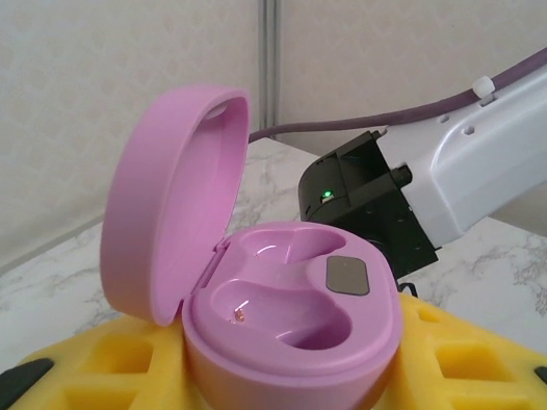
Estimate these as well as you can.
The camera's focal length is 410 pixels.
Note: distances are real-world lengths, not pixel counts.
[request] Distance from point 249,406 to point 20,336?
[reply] Approximately 51.6 centimeters
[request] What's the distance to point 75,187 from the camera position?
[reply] Approximately 63.8 centimeters
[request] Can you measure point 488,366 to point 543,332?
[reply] Approximately 52.5 centimeters
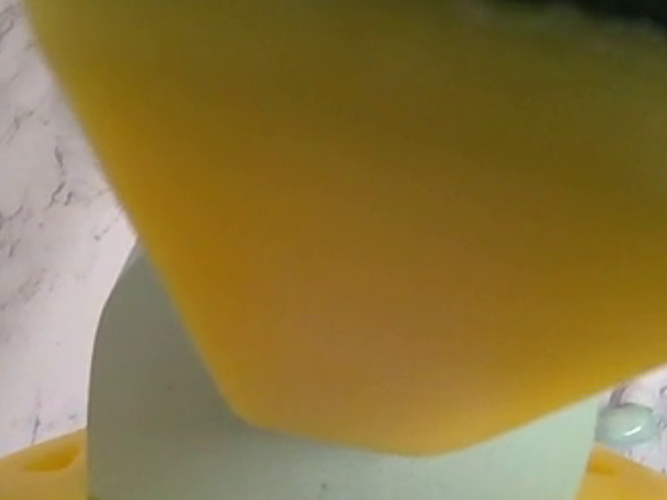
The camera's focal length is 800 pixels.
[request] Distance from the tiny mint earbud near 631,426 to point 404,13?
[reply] Approximately 30.5 centimeters
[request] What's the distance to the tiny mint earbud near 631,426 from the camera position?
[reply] Approximately 30.6 centimeters
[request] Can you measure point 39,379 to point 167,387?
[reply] Approximately 30.8 centimeters
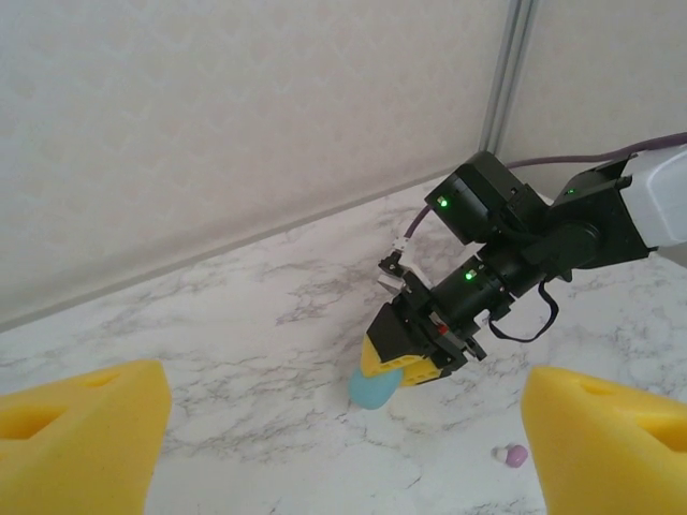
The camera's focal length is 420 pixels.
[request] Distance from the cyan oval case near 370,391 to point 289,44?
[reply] Approximately 44.1 centimeters
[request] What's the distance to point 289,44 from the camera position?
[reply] Approximately 54.6 centimeters
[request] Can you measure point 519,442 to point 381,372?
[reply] Approximately 15.6 centimeters
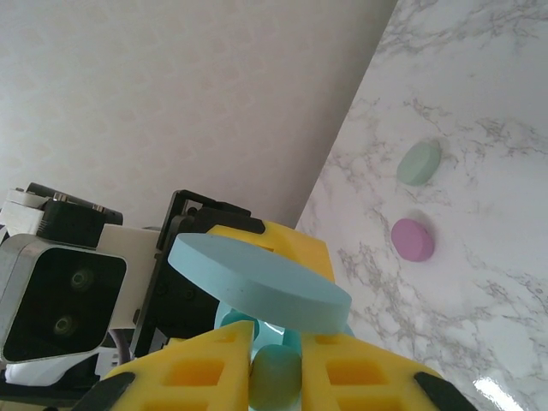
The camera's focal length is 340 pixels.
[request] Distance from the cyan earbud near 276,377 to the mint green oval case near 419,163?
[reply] Approximately 41.0 centimeters
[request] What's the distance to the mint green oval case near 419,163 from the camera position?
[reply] Approximately 43.4 centimeters
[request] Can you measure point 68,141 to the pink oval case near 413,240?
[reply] Approximately 56.4 centimeters
